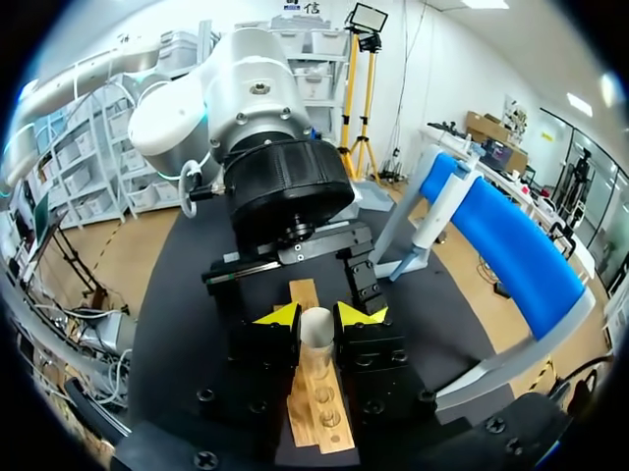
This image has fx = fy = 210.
point (486, 201) distance from lens - 17.2 cm.
viewer distance to point (401, 116) - 213.7 cm.
straight-line distance point (486, 201) to point (367, 66) - 229.4 cm.
line length point (469, 141) to point (401, 116) - 96.5 cm.
less depth (point (456, 382) vs point (367, 66)) - Point (456, 382).
range to point (453, 217) - 21.7 cm.
lens-to-point (319, 246) distance - 14.5 cm.
